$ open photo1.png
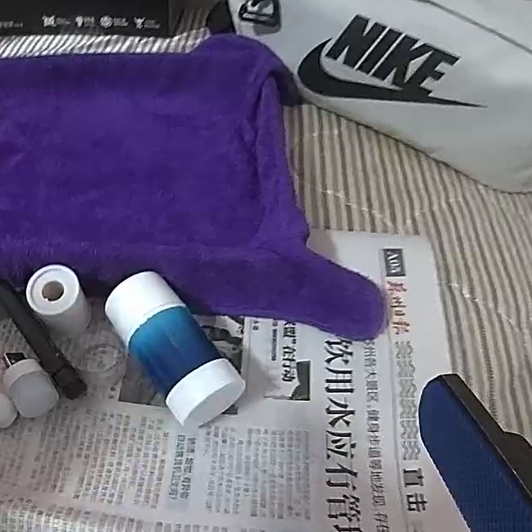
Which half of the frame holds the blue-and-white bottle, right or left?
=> left
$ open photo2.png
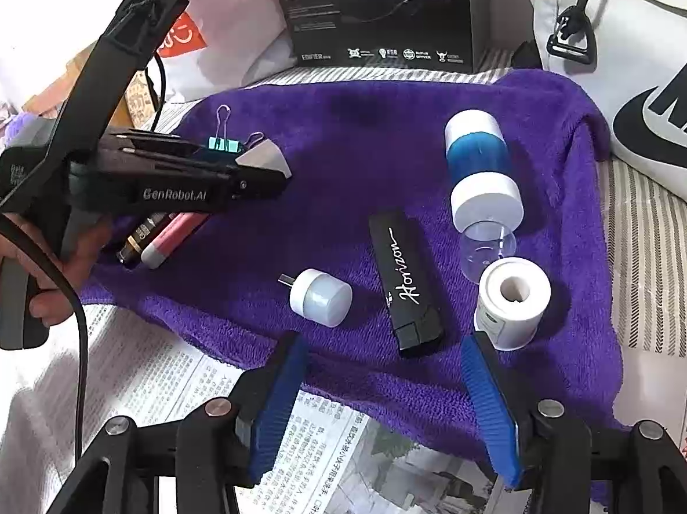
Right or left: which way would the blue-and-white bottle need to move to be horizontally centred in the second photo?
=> left
